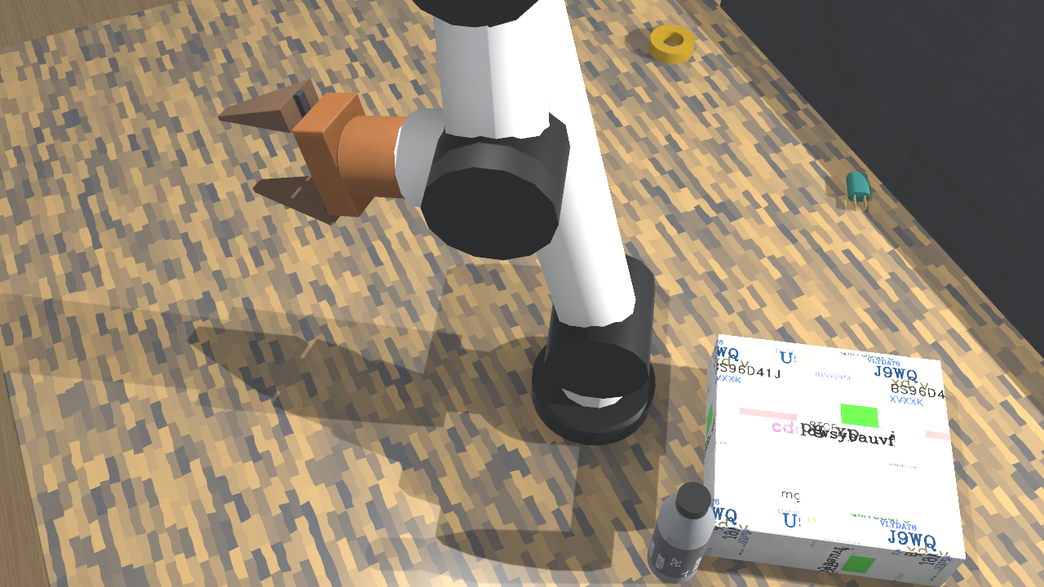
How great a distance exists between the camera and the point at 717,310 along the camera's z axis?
47.35 inches

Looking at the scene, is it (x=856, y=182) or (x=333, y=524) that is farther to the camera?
(x=856, y=182)

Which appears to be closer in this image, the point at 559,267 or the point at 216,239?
the point at 559,267

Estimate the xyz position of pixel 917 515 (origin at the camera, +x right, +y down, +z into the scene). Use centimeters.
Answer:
(37.5, 21.1, 97.6)

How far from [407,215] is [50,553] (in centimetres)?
54.6

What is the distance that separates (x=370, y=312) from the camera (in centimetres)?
119.1

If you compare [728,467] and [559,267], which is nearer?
[559,267]

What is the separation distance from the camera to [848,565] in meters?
0.996

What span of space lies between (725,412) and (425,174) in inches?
17.31

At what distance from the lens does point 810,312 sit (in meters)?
1.203

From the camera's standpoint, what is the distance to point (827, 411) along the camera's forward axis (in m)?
1.042

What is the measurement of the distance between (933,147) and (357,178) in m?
1.156

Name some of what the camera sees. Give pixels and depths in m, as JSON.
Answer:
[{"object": "plug", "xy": [858, 187], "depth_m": 1.296}, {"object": "box", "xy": [830, 461], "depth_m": 1.008}]

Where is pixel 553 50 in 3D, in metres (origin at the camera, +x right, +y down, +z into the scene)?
(0.022, -0.172, 0.727)

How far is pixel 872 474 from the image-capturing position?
1.001 meters

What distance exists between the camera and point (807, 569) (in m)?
1.016

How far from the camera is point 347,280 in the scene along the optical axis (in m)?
1.219

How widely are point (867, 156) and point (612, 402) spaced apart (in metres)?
0.955
